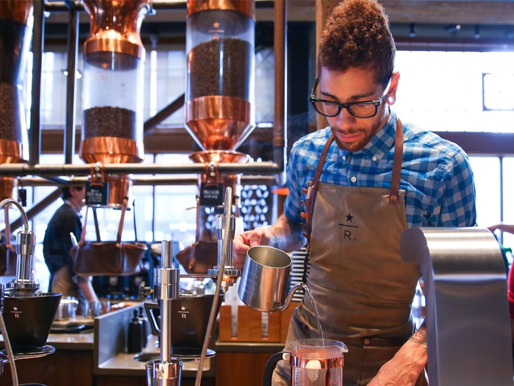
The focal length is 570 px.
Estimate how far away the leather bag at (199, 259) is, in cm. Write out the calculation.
Edges: (176, 257), (217, 257)
Physical size ~ 13.8 cm
Apparent size = 217 - 176 = 41 px
Distance from the camera = focal length * physical size / apparent size = 570 * 13.8 / 41 = 191.9 cm
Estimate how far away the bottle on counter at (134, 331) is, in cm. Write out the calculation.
Edges: (135, 309), (135, 353)
Physical size ~ 22.6 cm
Apparent size = 353 - 309 = 44 px
Distance from the camera = focal length * physical size / apparent size = 570 * 22.6 / 44 = 292.8 cm
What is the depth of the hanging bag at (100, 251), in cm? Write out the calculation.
Edges: (125, 198), (125, 276)
Physical size ~ 27.7 cm
Apparent size = 276 - 198 = 78 px
Distance from the camera = focal length * physical size / apparent size = 570 * 27.7 / 78 = 202.4 cm
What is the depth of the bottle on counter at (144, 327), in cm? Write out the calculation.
Edges: (140, 307), (146, 347)
Physical size ~ 21.3 cm
Apparent size = sqrt((146 - 140)**2 + (347 - 307)**2) = 40 px
Distance from the camera = focal length * physical size / apparent size = 570 * 21.3 / 40 = 303.5 cm
